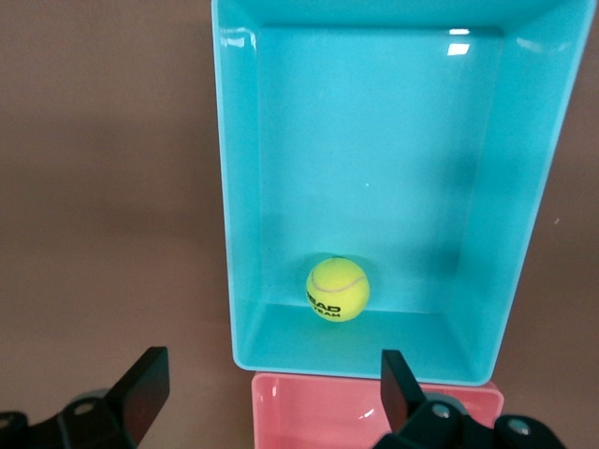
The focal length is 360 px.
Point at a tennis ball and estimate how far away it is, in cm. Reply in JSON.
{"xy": [337, 289], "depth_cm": 36.1}
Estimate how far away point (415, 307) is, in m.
0.43
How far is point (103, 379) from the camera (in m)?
0.51
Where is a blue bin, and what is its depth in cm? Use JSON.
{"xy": [226, 187], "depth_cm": 28.7}
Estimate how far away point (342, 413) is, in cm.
49.2
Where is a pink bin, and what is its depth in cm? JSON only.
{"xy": [282, 412], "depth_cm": 49.9}
